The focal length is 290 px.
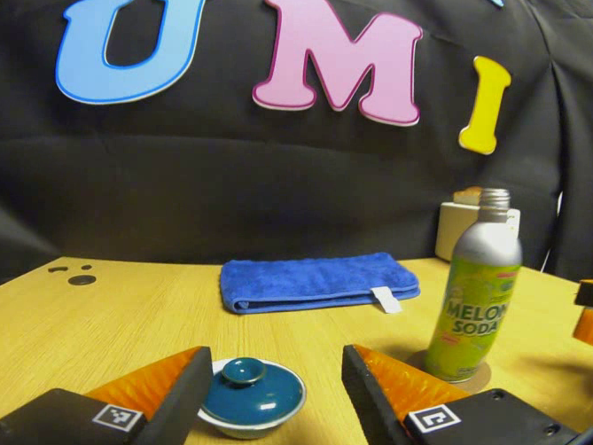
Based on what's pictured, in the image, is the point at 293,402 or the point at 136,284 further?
the point at 136,284

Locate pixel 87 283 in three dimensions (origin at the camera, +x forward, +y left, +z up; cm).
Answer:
(40.0, 37.2, -12.3)

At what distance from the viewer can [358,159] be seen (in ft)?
1.818

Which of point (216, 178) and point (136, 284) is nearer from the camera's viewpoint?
point (136, 284)

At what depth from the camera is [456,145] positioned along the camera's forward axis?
58.2 centimetres

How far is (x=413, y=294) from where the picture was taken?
421mm

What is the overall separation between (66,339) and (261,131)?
48.4 cm

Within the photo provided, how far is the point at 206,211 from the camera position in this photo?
533 millimetres

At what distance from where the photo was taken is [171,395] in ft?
0.277

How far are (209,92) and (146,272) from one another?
1.328 feet

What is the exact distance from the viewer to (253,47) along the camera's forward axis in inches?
17.44

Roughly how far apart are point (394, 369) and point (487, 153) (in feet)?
2.367

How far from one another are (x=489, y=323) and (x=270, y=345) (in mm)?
218

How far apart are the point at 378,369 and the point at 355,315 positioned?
0.849 feet

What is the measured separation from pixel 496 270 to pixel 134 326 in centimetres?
37.4

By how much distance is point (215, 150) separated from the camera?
0.497 meters

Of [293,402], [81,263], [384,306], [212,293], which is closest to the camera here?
[293,402]

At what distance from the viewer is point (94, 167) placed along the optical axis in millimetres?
453

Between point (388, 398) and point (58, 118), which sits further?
point (58, 118)

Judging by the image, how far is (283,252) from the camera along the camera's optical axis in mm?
592

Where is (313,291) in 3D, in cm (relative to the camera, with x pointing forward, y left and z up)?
(39.4, -2.4, -11.0)

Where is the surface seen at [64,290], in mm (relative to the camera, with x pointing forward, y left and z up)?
(350, 388, -130)

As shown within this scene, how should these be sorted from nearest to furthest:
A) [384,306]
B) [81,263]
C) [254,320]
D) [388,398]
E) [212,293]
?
1. [388,398]
2. [254,320]
3. [384,306]
4. [212,293]
5. [81,263]
